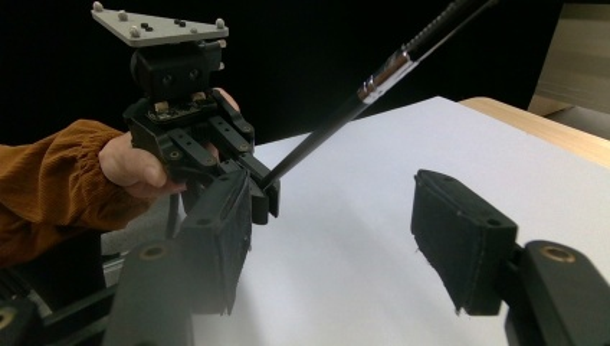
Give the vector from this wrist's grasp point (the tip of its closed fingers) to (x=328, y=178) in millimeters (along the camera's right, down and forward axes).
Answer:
(24, 2, 315)

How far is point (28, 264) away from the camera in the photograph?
350 mm

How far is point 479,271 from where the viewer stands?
69 millimetres

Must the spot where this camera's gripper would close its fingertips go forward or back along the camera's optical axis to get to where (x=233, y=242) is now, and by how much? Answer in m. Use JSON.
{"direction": "back", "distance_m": 0.028}

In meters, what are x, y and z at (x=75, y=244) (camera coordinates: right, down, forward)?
(-0.270, 0.085, 0.366)

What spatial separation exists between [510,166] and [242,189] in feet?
1.323

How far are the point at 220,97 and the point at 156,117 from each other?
0.167 feet

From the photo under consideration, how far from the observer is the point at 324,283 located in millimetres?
287

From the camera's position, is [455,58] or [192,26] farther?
[455,58]

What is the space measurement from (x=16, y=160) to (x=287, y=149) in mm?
331

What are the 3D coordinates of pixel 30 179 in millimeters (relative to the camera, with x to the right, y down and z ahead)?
(-243, 7, 276)

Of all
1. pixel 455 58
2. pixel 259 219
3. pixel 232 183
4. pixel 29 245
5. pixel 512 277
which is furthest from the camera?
pixel 455 58

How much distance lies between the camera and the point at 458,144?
17.55 inches

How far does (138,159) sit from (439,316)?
255mm

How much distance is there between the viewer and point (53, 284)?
0.374 meters

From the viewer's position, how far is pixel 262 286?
294mm

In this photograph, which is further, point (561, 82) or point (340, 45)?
point (561, 82)

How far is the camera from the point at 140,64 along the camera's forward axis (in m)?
0.201

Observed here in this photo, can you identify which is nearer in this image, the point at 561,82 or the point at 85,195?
the point at 85,195

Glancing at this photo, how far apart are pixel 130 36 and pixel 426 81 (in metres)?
0.981

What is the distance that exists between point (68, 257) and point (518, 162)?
56.3 centimetres

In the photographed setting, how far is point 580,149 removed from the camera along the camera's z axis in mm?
432

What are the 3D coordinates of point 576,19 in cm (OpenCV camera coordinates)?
(107.6, -60.4, 123.2)

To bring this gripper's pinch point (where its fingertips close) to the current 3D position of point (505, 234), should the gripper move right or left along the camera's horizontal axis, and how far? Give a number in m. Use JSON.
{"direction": "right", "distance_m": 0.034}

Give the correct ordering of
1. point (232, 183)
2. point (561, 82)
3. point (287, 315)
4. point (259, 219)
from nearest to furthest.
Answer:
1. point (232, 183)
2. point (259, 219)
3. point (287, 315)
4. point (561, 82)

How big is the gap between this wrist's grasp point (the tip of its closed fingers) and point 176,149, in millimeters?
125

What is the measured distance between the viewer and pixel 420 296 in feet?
0.858
